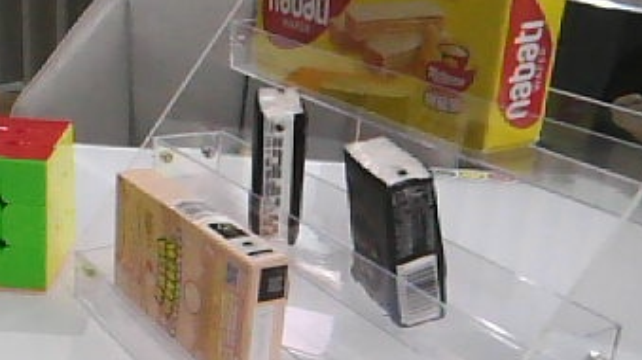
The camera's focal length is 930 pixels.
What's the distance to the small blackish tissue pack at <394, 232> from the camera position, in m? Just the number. 0.398
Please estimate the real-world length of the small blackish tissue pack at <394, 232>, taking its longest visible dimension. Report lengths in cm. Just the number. 8.3
